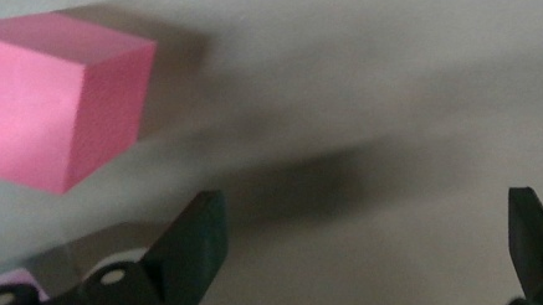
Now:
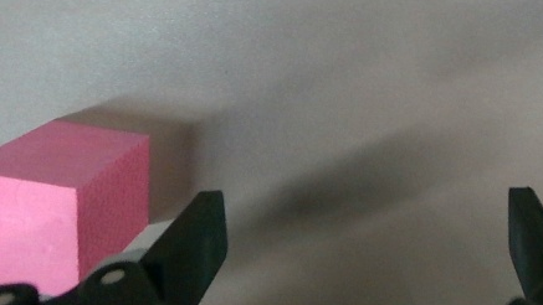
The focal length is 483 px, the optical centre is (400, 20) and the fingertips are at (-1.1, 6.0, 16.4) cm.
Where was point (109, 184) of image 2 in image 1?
[112, 79]
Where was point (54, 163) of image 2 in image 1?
[57, 43]
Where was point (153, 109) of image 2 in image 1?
[165, 14]
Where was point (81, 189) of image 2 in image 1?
[89, 68]
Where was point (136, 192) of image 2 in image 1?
[134, 99]
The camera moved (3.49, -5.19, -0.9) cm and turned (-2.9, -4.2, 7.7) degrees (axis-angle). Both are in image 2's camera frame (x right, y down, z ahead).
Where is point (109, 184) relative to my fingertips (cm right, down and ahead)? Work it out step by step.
In image 1: (112, 79)
Lens distortion: small
With the camera's turn undone = (112, 79) rotated by (2.9, 4.2, -7.7) degrees = (168, 87)
Shift in y = 87 - 184 = -97 px
Pixels from centre = 87 - 20 = 67 px
Depth = (focal length * move down - pixels from centre * move ahead) / shift = (483 * (-5.19) - 67 * (-0.9)) / (-97) = (-2506.77 - (-60.3)) / (-97) = -2446.47 / (-97) = 25.2 cm
Right of the camera ~ -15.4 cm
Down from the camera ~ 8.8 cm
Offset = (right, down, depth) - fingertips = (-15.4, 8.8, 25.2) - (-1.1, 6.0, 16.4) = (-14.3, 2.8, 8.8) cm
Between the fingers? no
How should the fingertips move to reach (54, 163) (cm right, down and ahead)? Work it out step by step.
In image 1: (57, 43)
Lens distortion: small
With the camera's turn undone = (57, 43) rotated by (2.9, 4.2, -7.7) degrees = (113, 59)
Shift in y = 59 - 163 = -104 px
Pixels from centre = 59 - 20 = 39 px
Depth = (focal length * move down - pixels from centre * move ahead) / shift = (483 * (-5.19) - 39 * (-0.9)) / (-104) = (-2506.77 - (-35.1)) / (-104) = -2471.67 / (-104) = 23.8 cm
Right of the camera ~ -17.3 cm
Down from the camera ~ 7.1 cm
Offset = (right, down, depth) - fingertips = (-17.3, 7.1, 23.8) - (-1.1, 6.0, 16.4) = (-16.2, 1.1, 7.4) cm
Between the fingers? no
